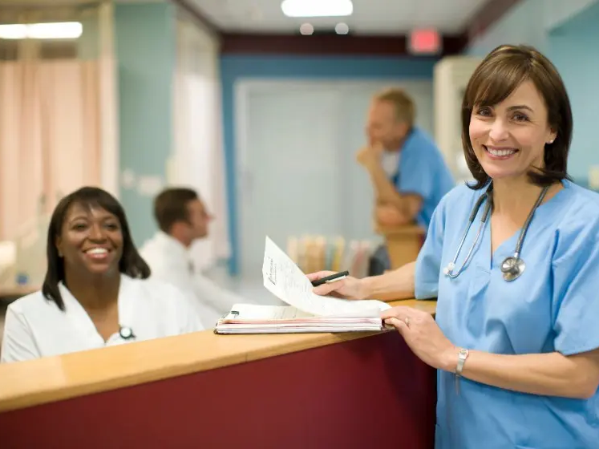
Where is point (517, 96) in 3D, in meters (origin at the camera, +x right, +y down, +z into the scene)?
(0.33, -0.20, 1.01)

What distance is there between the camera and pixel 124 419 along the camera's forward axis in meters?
0.89

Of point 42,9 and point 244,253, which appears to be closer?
point 42,9

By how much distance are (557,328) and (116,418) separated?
63cm

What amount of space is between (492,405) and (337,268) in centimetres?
283

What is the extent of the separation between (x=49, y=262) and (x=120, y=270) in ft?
0.59

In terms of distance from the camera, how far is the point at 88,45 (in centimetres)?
500

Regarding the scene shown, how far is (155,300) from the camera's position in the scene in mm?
1736

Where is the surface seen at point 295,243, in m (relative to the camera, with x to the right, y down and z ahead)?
(-0.03, 0.14, 5.05)

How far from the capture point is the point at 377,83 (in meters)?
7.32

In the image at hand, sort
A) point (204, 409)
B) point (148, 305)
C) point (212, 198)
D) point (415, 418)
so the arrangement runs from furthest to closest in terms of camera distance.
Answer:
point (212, 198), point (148, 305), point (415, 418), point (204, 409)

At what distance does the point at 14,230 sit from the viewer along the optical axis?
473 centimetres

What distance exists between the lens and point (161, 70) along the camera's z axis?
16.9 feet

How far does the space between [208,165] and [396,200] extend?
12.4 ft

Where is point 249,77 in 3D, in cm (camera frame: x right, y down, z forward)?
(-54, -159, 721)

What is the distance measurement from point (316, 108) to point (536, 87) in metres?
6.55

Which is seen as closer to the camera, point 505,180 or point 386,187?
point 505,180

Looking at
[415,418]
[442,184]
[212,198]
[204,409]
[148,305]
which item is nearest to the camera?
[204,409]

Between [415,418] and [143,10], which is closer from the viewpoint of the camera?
[415,418]

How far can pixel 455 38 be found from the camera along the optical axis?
7.08 metres

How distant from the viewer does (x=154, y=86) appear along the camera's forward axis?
5.18 m

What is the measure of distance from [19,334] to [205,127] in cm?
486

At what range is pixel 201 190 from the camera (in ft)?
19.5
